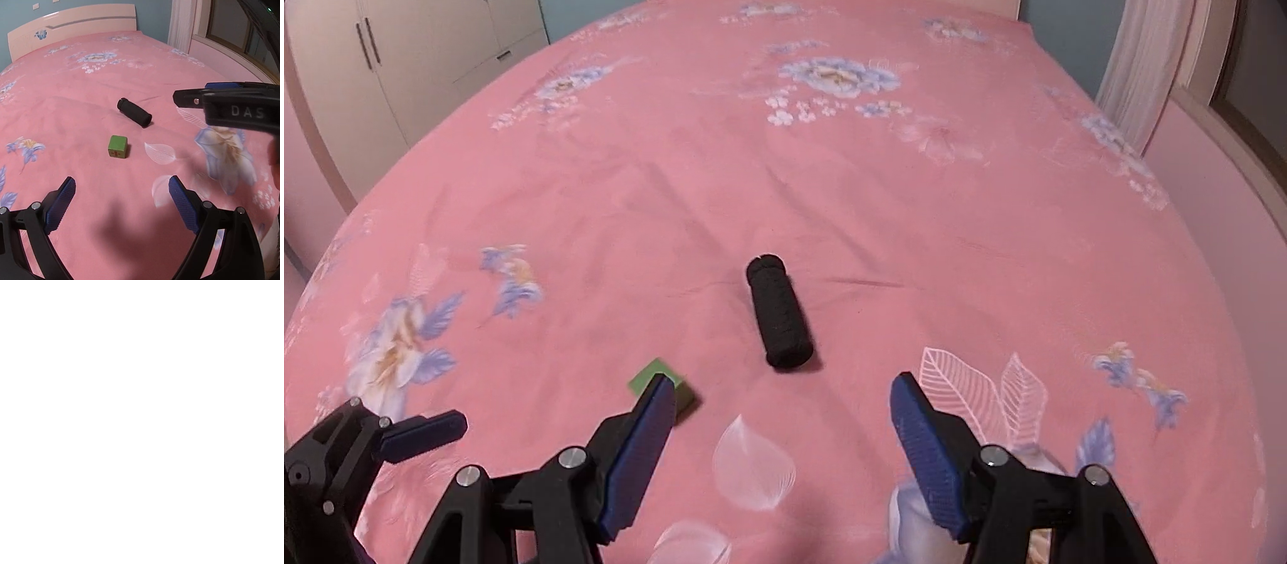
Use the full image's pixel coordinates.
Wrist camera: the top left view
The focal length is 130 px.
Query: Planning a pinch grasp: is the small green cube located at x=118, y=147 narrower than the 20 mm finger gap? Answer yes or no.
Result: no
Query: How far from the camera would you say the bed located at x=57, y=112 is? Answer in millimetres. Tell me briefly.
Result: Looking through the camera, the bed located at x=57, y=112 is about 317 mm away.
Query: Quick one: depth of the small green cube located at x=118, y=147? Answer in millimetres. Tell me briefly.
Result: The depth of the small green cube located at x=118, y=147 is 223 mm.
